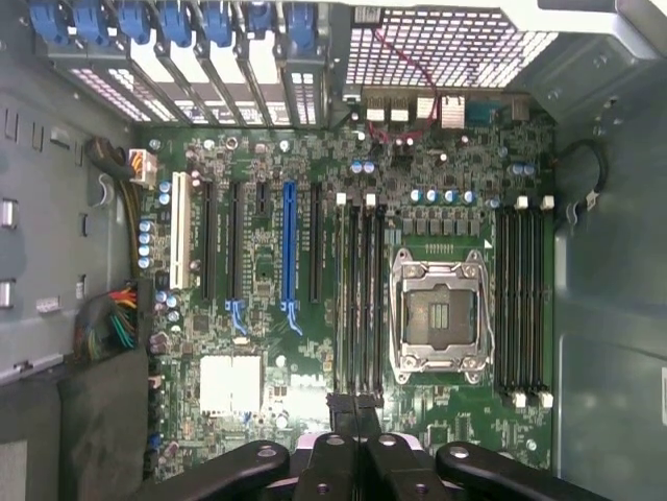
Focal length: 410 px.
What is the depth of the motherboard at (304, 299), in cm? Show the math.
Actual size ≈ 31.0 cm
Edges: (155, 303), (550, 293)
Size in pixels = √((550 - 155)² + (303 - 293)²) = 395 px
Distance = focal length · actual size / size in pixels = 410 · 31.0 / 395 = 32.2 cm
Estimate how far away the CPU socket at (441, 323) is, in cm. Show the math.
Actual size ≈ 8.4 cm
Edges: (441, 262), (441, 371)
Size in pixels = 371 - 262 = 109 px
Distance = focal length · actual size / size in pixels = 410 · 8.4 / 109 = 31.6 cm
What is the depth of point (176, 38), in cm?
20.5
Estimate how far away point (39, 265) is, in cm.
22.1
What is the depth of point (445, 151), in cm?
32.7
